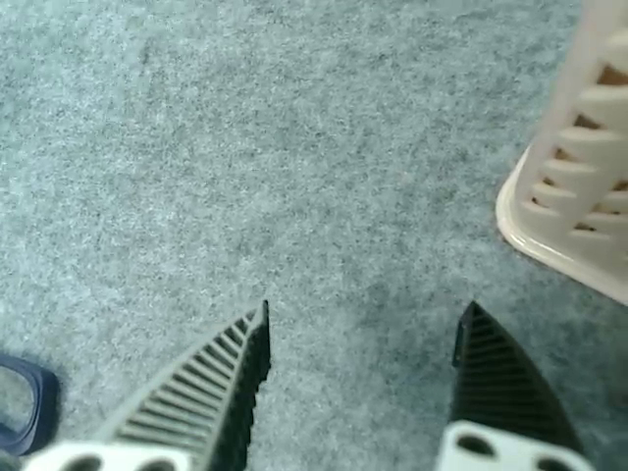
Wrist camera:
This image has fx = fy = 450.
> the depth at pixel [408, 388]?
15.5 cm
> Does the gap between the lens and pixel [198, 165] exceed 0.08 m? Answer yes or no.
yes
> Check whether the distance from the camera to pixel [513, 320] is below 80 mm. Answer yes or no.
no
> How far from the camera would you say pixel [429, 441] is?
15.2 cm
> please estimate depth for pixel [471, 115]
17.5 cm
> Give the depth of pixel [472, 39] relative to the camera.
18.0 cm
